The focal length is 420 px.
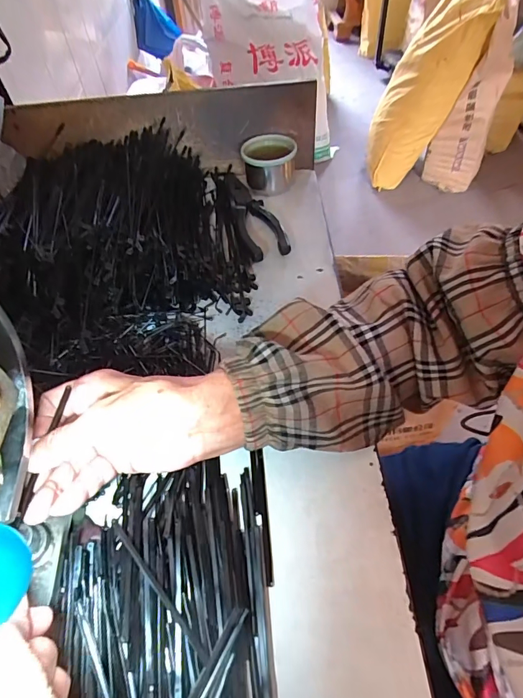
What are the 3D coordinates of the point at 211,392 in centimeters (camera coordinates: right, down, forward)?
(-3.3, 2.8, 27.6)

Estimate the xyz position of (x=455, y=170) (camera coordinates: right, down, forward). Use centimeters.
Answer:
(83.5, -76.9, 181.4)

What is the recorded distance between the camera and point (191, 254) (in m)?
0.432

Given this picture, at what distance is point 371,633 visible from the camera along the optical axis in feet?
0.852

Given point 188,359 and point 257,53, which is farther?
point 257,53

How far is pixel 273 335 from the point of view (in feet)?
1.027

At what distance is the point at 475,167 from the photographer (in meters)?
1.783

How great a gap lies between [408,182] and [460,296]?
6.099 feet

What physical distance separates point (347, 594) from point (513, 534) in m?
0.118

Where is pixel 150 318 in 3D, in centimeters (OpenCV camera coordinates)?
(-11.0, -3.1, 41.6)

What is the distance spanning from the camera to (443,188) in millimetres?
1864

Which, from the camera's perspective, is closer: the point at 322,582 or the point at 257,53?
the point at 322,582

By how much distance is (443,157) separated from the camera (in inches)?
70.76

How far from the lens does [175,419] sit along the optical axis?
10.68 inches

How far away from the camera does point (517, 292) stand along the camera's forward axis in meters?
0.271

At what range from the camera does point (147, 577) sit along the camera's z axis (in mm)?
262

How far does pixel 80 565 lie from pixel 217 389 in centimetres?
13.8

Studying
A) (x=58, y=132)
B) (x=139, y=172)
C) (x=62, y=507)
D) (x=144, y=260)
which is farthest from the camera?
(x=58, y=132)

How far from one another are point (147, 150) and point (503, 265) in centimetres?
41.0

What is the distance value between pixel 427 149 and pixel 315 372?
1893mm

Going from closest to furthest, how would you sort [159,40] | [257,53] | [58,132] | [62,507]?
[62,507]
[58,132]
[257,53]
[159,40]

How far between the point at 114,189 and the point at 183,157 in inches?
4.85
